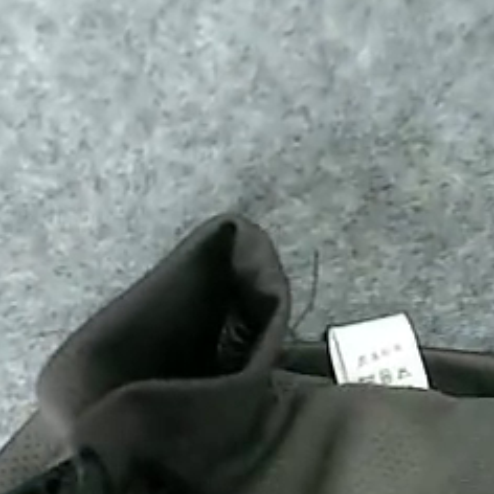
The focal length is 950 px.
required jaw opening for the small white label ... 11mm
max dimension of the small white label ... 16mm
camera depth of the small white label ... 160mm
